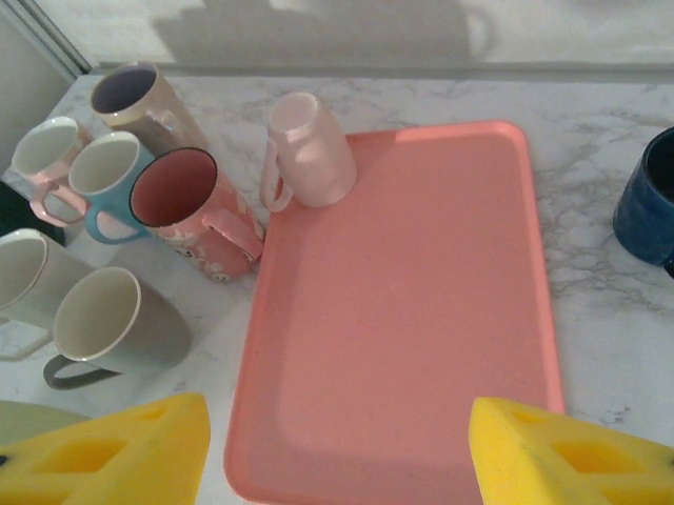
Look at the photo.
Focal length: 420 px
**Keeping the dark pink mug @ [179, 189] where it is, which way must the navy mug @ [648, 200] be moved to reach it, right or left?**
left

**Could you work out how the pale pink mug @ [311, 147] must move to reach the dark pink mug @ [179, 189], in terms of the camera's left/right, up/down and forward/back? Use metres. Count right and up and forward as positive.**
-0.133, -0.035, +0.025

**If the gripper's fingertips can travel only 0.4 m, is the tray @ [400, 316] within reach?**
Yes.

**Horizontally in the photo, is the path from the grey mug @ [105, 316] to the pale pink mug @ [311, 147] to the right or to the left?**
right

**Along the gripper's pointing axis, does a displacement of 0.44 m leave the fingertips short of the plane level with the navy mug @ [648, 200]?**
No.

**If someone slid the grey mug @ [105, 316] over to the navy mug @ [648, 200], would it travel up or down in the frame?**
up

